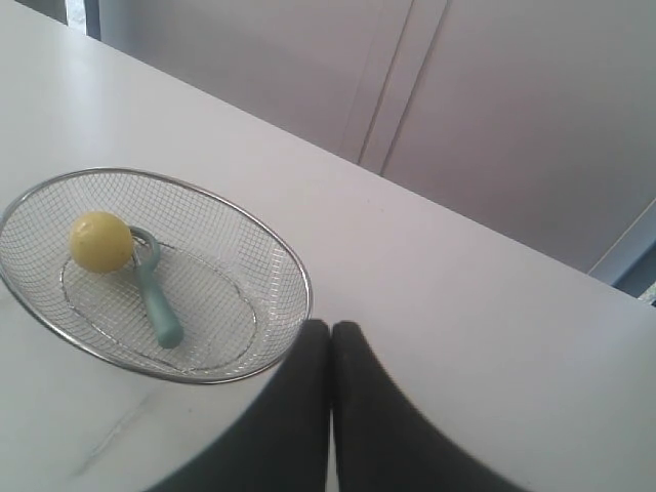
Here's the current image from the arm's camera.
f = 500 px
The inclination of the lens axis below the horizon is 44 degrees.
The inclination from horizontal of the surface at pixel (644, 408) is 0 degrees.
